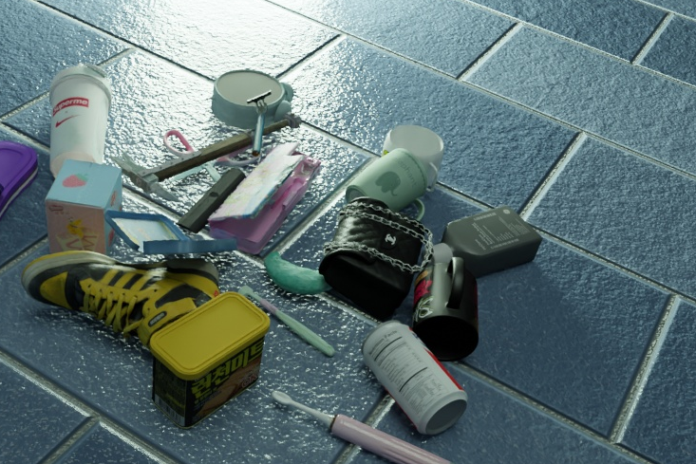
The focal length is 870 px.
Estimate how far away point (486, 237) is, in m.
1.223
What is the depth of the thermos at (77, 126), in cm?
130.2
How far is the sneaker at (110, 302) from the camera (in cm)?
103.6
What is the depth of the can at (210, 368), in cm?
98.4
